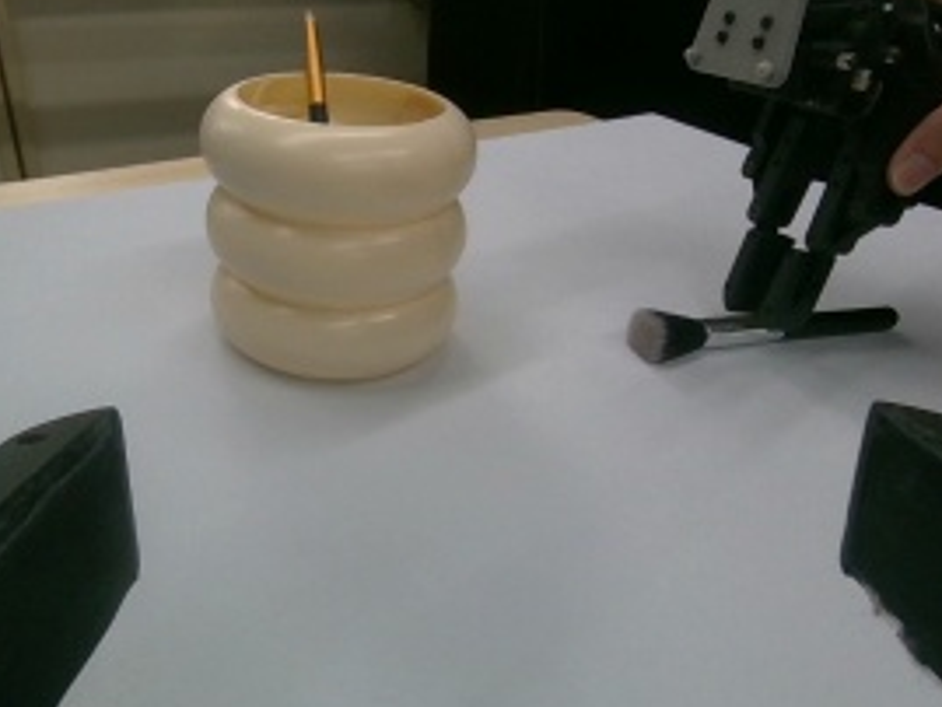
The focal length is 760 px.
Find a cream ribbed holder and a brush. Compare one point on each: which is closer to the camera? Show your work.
Cream ribbed holder: pixel (334, 204), depth ≈ 25.5 cm
Brush: pixel (667, 337), depth ≈ 32.9 cm
Comparison: 25.5 < 32.9
Answer: cream ribbed holder
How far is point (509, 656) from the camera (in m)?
0.203
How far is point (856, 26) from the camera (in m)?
0.274
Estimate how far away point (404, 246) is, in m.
0.274
